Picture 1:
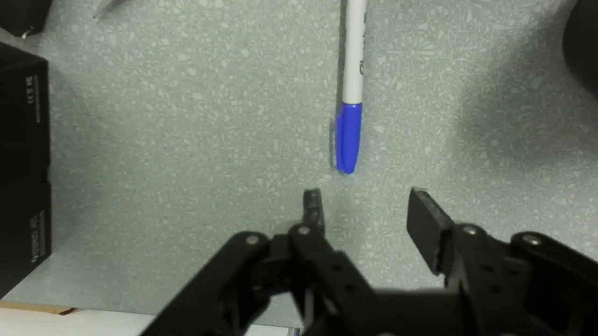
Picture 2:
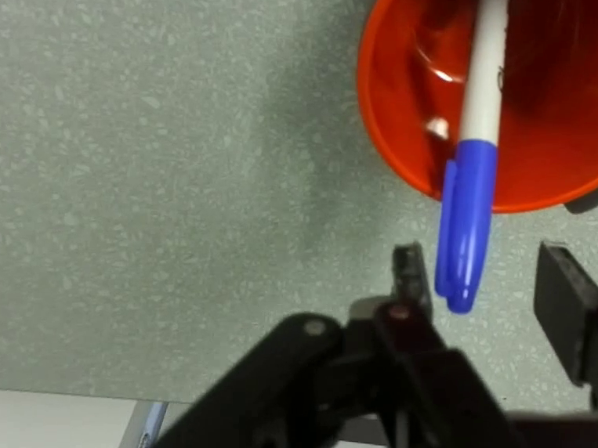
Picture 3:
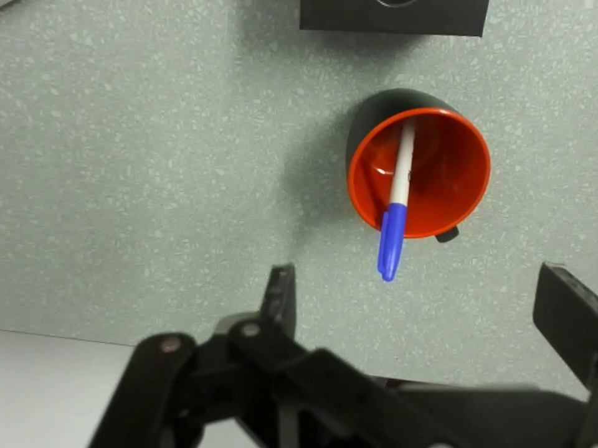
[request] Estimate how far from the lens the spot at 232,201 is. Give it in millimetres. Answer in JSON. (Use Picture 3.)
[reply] {"result_mm": 391}
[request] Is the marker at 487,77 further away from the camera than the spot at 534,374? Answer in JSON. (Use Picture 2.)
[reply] {"result": false}
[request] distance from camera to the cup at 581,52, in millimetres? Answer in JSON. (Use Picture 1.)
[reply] {"result_mm": 168}
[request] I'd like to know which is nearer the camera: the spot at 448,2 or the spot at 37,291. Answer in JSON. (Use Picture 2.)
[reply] {"result": "spot at 448,2"}
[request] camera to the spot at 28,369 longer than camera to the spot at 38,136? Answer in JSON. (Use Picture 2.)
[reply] {"result": true}
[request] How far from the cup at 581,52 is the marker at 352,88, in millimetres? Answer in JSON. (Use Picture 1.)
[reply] {"result_mm": 115}
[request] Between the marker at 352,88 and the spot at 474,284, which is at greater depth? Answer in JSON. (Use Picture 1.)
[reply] {"result": "marker at 352,88"}
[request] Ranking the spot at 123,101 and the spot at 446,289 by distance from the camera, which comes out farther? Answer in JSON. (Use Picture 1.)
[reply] {"result": "spot at 123,101"}
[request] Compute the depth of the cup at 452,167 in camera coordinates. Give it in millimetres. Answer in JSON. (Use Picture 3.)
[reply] {"result_mm": 321}
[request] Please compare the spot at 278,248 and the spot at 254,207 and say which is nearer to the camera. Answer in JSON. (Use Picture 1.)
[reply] {"result": "spot at 278,248"}
